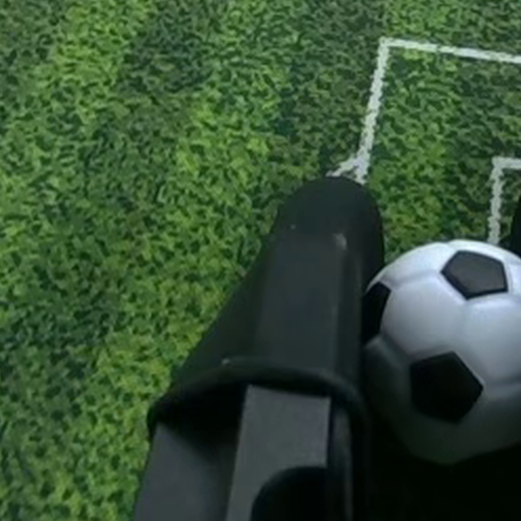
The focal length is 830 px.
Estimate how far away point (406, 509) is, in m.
0.08
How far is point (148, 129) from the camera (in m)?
0.12
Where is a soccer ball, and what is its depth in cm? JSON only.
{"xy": [459, 351], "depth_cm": 7.4}
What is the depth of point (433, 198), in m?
0.11
